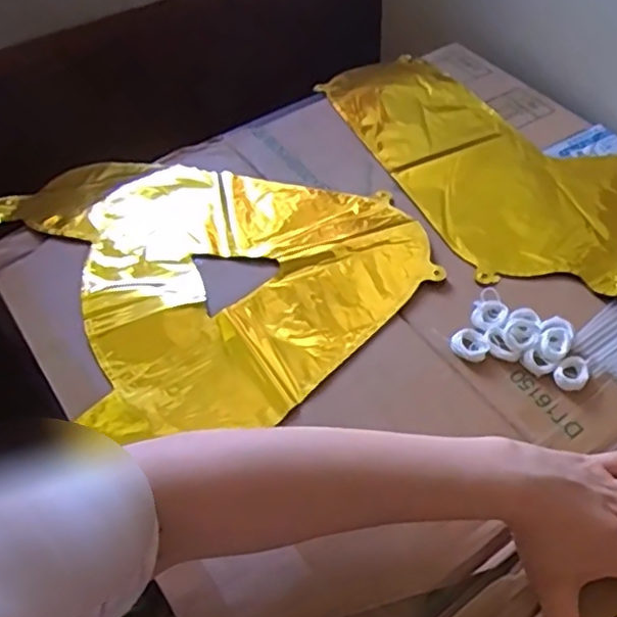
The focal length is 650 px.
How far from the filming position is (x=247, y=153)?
0.682 m

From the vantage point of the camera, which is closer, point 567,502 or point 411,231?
point 567,502

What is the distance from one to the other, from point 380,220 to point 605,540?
0.324 m

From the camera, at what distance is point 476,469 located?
35.6 cm

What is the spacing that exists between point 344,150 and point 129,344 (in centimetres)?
29.6

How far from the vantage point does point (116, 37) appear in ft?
3.200

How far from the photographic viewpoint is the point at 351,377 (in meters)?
0.483

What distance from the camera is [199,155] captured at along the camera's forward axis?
2.206 feet

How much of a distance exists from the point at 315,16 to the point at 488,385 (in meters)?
0.842

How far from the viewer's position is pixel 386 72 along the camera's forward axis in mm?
762

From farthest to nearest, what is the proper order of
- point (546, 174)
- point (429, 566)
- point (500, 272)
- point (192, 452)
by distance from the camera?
point (546, 174) > point (500, 272) > point (429, 566) > point (192, 452)

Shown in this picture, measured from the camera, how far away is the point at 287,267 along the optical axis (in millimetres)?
557

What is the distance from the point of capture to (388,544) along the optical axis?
0.402 m

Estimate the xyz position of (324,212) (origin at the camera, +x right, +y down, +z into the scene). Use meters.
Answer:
(0.015, -0.086, 0.593)

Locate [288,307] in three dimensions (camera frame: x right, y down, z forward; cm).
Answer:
(-1.6, 0.0, 52.9)

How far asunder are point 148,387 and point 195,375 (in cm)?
3.5

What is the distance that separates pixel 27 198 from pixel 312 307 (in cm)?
33.4

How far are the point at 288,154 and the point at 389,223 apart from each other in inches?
6.33

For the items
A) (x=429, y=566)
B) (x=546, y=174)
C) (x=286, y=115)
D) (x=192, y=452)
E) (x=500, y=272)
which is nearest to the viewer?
(x=192, y=452)

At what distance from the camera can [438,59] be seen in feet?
2.556

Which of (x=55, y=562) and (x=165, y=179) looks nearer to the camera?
(x=55, y=562)

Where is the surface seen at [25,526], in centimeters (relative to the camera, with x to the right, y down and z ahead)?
(-14.8, 11.4, 34.6)
